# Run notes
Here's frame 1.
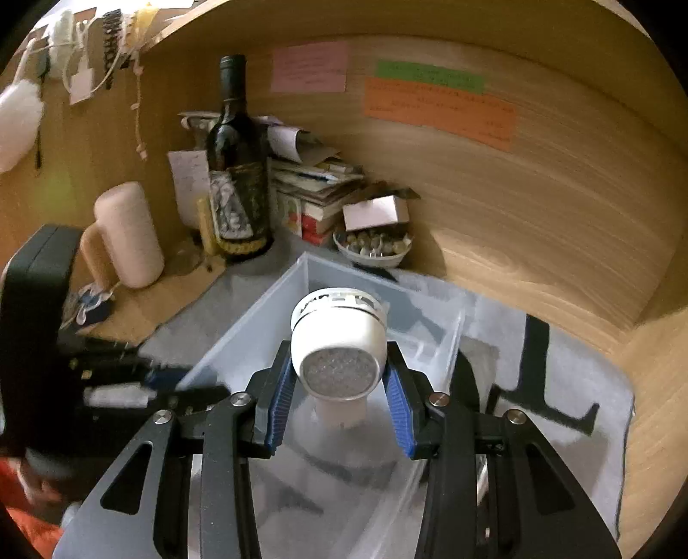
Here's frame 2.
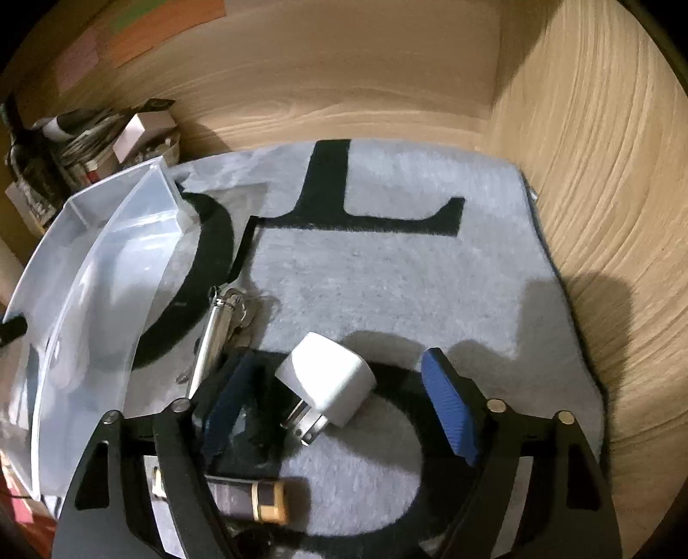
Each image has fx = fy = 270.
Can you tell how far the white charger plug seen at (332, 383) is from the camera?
The photo places the white charger plug seen at (332, 383) at a depth of 4.1 in.
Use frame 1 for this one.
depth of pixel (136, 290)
The z-distance from the camera to pixel (136, 290) is 12.7 in.
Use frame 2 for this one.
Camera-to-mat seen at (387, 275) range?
From where the picture was taken, the mat seen at (387, 275) is about 6.7 in away.
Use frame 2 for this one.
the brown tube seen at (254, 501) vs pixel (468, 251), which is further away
Looking at the brown tube seen at (254, 501) and pixel (468, 251), the one further back is pixel (468, 251).
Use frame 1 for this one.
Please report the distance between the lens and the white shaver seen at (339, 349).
The estimated depth of the white shaver seen at (339, 349) from the camera is 3.6 in.
